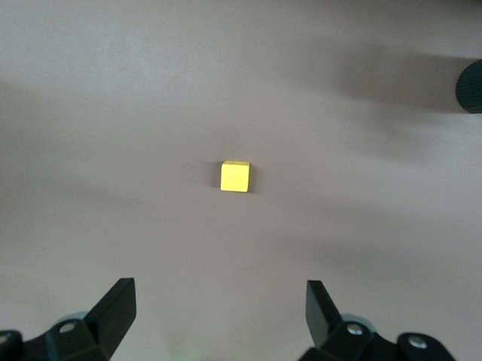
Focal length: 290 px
[request] Depth of the yellow block from the viewer?
1) 531 mm
2) 289 mm
[reply] 1) 531 mm
[request] Width of the yellow block please.
1) 24 mm
2) 48 mm
[reply] 2) 48 mm
